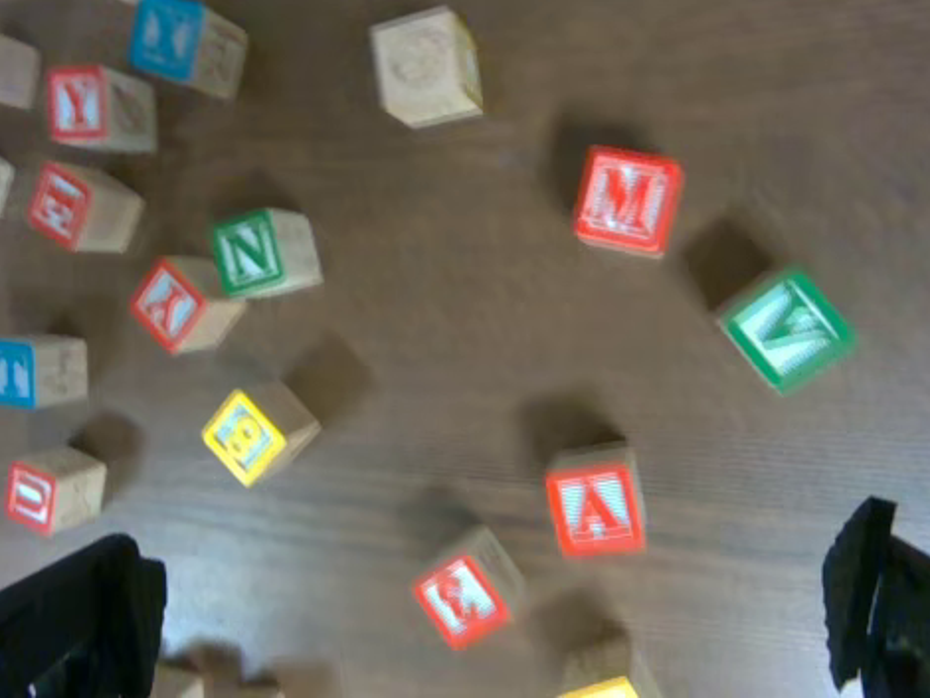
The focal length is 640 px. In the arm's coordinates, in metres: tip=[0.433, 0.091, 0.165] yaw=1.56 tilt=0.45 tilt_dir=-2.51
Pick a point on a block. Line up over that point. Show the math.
Block: pixel (420, 44)
Spot straight below the gripper: (582, 398)
Offset right in the picture ≈ -0.056 m
Offset up in the picture ≈ 0.132 m
Picture right, in the arm's axes = (cos(yaw), sin(yaw)) = (cos(1.56), sin(1.56)) = (0.011, 1.000)
Picture up, in the arm's axes = (-sin(yaw), cos(yaw)) = (-1.000, 0.011)
Move = offset right * picture right + offset up * picture up = -0.056 * (0.011, 1.000) + 0.132 * (-1.000, 0.011) = (-0.133, -0.055) m
New position = tip + move = (0.433, 0.091) + (-0.133, -0.055) = (0.300, 0.036) m
Distance to move = sqrt((-0.133)^2 + (-0.055)^2) = 0.144 m
Lined up before moving (within 0.02 m)? 0.144 >= 0.02, so no
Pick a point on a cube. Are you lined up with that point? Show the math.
Cube: pixel (186, 44)
Spot straight below the gripper: (582, 398)
Offset right in the picture ≈ -0.159 m
Offset up in the picture ≈ 0.143 m
Picture right, in the arm's axes = (cos(yaw), sin(yaw)) = (cos(1.56), sin(1.56)) = (0.011, 1.000)
Picture up, in the arm's axes = (-sin(yaw), cos(yaw)) = (-1.000, 0.011)
Move = offset right * picture right + offset up * picture up = -0.159 * (0.011, 1.000) + 0.143 * (-1.000, 0.011) = (-0.145, -0.157) m
New position = tip + move = (0.433, 0.091) + (-0.145, -0.157) = (0.288, -0.066) m
Distance to move = sqrt((-0.145)^2 + (-0.157)^2) = 0.214 m
Lined up (within 0.02 m)? 0.214 >= 0.02, so no
